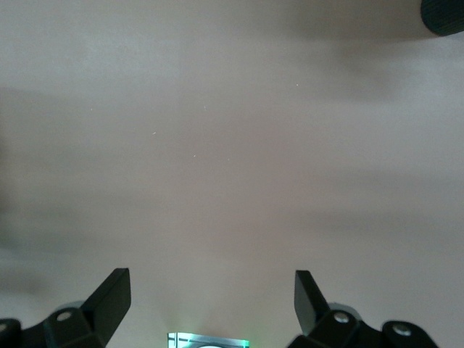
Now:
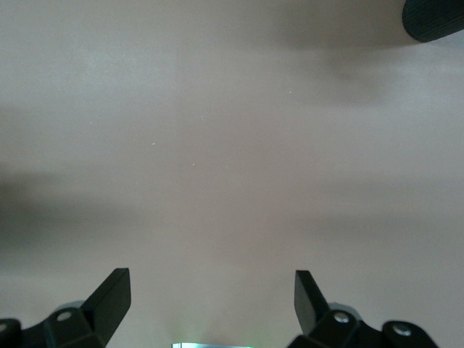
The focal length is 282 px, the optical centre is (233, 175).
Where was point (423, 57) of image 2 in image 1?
[441, 52]
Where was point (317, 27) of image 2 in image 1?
[329, 17]
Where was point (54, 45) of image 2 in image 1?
[54, 27]
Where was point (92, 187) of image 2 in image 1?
[91, 175]
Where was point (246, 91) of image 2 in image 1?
[251, 82]
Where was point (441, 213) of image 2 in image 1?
[447, 216]
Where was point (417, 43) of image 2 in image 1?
[435, 36]
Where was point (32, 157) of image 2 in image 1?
[32, 142]
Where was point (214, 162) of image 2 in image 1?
[215, 155]
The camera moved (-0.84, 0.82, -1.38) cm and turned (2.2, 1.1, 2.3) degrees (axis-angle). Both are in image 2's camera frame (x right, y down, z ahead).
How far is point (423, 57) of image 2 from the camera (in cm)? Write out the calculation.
Match in image 1: (441, 52)
Lens distortion: small
Without the rotation = (441, 52) rotated by (-2.2, -1.1, -2.3) degrees = (425, 58)
Parallax in x = 425 - 423 = 2 px, too small to triangulate
Depth ≈ 50.2 cm
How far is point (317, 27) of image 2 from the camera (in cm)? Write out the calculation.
Match in image 1: (329, 17)
Lens distortion: small
Without the rotation = (329, 17) rotated by (-2.2, -1.1, -2.3) degrees = (315, 28)
Parallax in x = 315 - 317 = -2 px, too small to triangulate
Depth ≈ 49.9 cm
